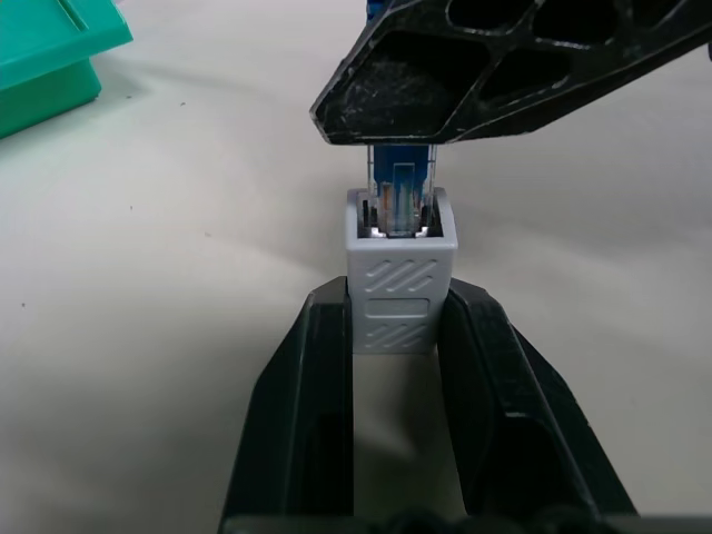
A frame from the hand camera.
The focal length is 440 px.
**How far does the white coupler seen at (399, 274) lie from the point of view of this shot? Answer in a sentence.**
Along the camera's viewing axis, the white coupler seen at (399, 274) is 82 mm out.

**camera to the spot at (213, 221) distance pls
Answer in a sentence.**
Relative to the camera, the spot at (213, 221) sits at a depth of 130 mm.

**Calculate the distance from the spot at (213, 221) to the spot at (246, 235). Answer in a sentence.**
As the crow flies, the spot at (213, 221) to the spot at (246, 235) is 13 mm.

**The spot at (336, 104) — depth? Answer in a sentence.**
The range from the camera to the spot at (336, 104) is 65 mm.

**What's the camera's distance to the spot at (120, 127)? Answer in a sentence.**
From where the picture was taken, the spot at (120, 127) is about 165 mm away.

